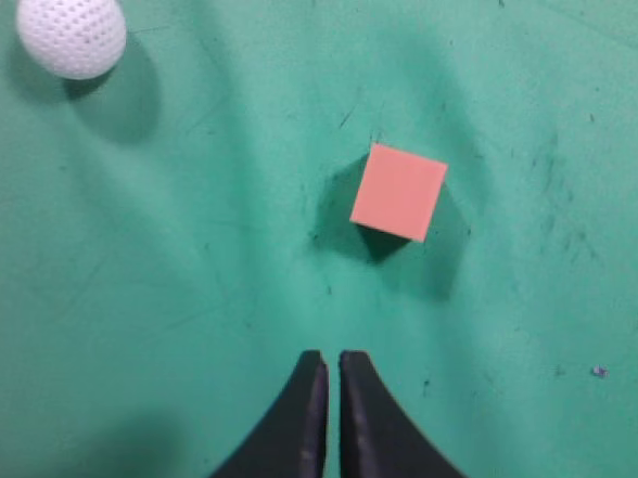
forward gap from the fingertips along the approach axis to the cube block at (397, 192) (centimetres)	9.9
the cube block at (397, 192) horizontal offset from tool tip (centimetres)	2.9 right
